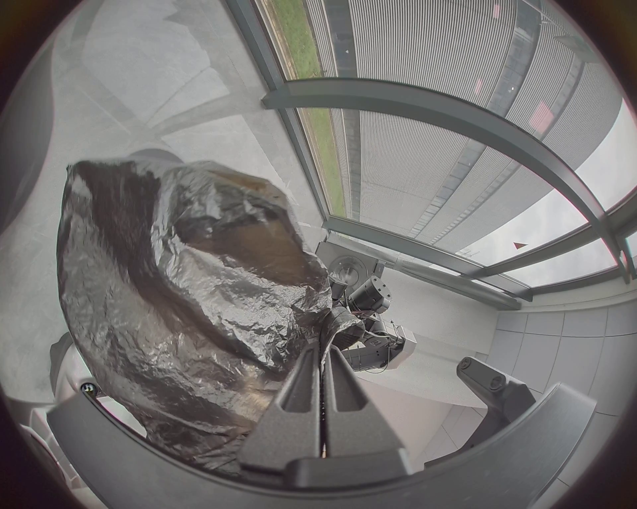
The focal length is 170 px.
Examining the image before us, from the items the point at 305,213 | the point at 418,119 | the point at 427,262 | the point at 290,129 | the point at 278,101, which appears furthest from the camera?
the point at 427,262

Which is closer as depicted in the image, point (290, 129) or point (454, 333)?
point (290, 129)

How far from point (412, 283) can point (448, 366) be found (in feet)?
3.665

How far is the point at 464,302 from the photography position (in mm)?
1753

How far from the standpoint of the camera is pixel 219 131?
1.675ft

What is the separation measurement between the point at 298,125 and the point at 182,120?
647 mm

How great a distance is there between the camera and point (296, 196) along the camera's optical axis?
1.213 meters

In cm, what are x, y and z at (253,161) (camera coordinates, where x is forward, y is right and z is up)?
(73.8, -31.1, 45.2)

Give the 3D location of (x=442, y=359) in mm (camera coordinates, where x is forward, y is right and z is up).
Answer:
(1543, 1443, -1214)

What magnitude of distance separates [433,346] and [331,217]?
1934mm

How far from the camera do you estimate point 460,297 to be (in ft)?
5.880

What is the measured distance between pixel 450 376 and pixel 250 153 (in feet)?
9.050

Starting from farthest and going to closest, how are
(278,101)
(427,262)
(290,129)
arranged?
(427,262) > (290,129) > (278,101)

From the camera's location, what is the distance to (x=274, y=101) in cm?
61.2

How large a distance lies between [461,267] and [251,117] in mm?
2256

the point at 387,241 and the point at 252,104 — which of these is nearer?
the point at 252,104

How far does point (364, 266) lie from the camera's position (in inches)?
73.36

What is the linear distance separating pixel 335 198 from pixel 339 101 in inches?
42.40

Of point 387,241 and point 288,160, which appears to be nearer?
point 288,160

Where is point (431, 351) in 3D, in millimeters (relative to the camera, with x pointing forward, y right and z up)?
(1606, 1302, -1106)

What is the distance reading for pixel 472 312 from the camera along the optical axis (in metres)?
1.683

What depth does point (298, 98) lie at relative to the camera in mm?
568

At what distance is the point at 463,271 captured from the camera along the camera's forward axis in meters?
1.573
